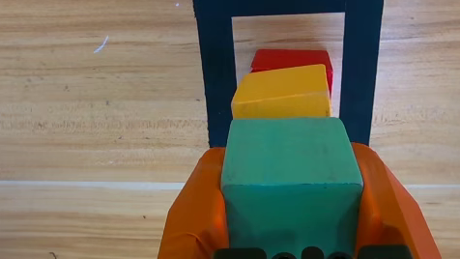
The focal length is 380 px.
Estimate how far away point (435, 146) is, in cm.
23.7
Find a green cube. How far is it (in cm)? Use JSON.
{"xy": [290, 178], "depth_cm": 10.9}
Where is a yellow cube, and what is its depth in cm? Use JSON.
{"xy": [290, 92], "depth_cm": 14.5}
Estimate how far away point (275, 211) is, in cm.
11.3
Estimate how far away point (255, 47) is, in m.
0.22
